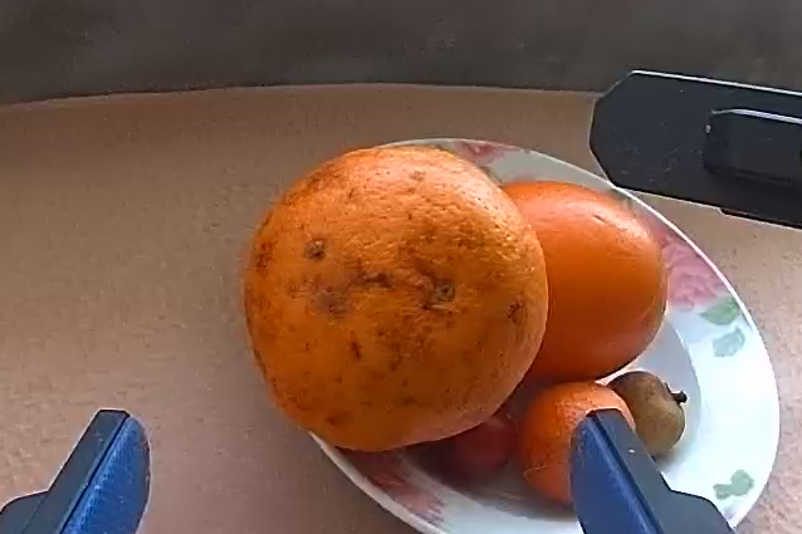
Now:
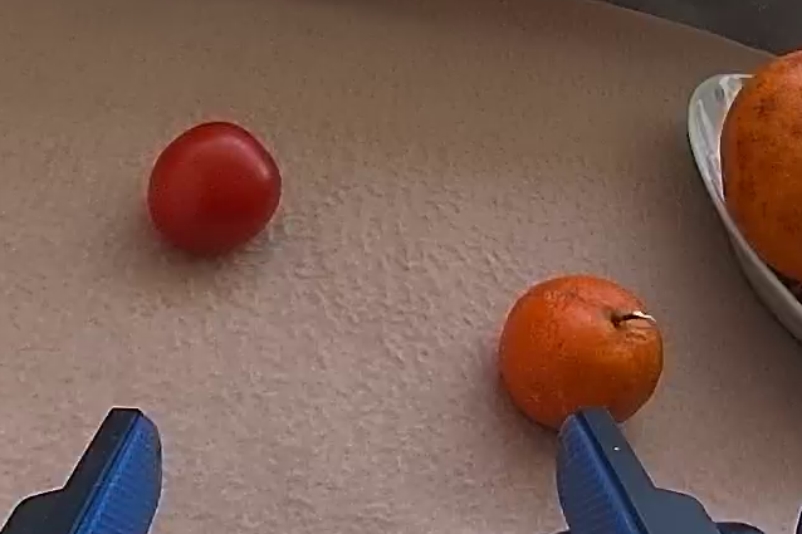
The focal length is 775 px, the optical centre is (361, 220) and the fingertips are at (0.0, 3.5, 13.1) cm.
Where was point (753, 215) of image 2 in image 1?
[273, 388]
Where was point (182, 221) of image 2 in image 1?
out of view
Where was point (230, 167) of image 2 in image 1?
out of view
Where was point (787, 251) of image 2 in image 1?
[320, 430]
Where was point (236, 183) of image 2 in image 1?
out of view
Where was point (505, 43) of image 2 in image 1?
[98, 171]
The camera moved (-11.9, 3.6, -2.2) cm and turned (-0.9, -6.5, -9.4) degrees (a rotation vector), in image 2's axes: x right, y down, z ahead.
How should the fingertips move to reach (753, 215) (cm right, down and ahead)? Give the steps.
Match in image 1: (273, 388)
Lens distortion: too large to triangulate
Estimated depth ≈ 20.3 cm
Right of the camera ≈ 11.3 cm
Down from the camera ≈ -0.2 cm
From the fingertips = (right, down, depth) - fingertips = (11.3, -0.2, 20.3) - (0.0, 3.5, 13.1) = (11.3, -3.7, 7.2) cm
Between the fingers? no
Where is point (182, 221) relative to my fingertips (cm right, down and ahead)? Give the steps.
Match in image 1: out of view, so can't triangulate
Estimated depth ≈ 17.9 cm
Right of the camera = (x - centre x) * depth / focal length = (182 - 361) * 17.9 / 775 = -4.1 cm
Down from the camera = (y - centre y) * depth / focal length = (221 - 220) * 17.9 / 775 = 0.0 cm
From the fingertips = (right, down, depth) - fingertips = (-4.1, 0.0, 17.9) - (0.0, 3.5, 13.1) = (-4.1, -3.5, 4.8) cm
Between the fingers? no
